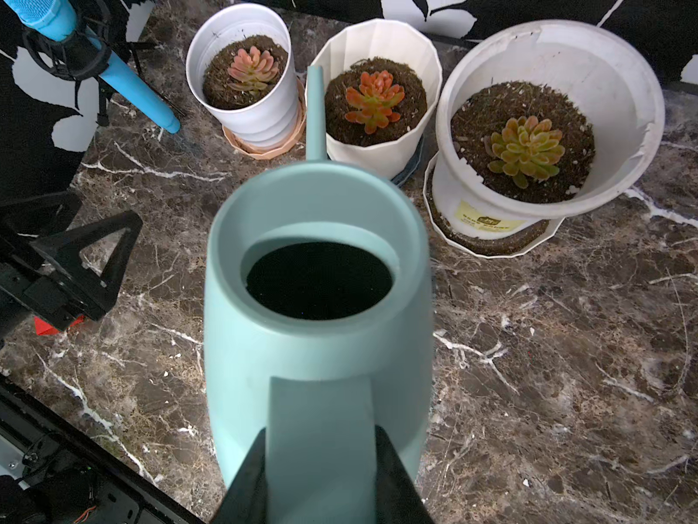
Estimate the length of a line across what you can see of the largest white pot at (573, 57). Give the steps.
Actual size ≈ 16.7 cm
Edges: (512, 27), (568, 215)
Apparent size = sqrt((568 - 512)^2 + (215 - 27)^2) = 196 px
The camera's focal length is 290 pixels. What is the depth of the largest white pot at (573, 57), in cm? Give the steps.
Depth = focal length * actual size / apparent size = 290 * 16.7 / 196 = 24.7 cm
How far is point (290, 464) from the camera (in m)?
0.069
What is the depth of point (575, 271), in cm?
35.1
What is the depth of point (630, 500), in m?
0.310
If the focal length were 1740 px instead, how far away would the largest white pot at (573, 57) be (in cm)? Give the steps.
Depth = focal length * actual size / apparent size = 1740 * 16.7 / 196 = 148.3 cm
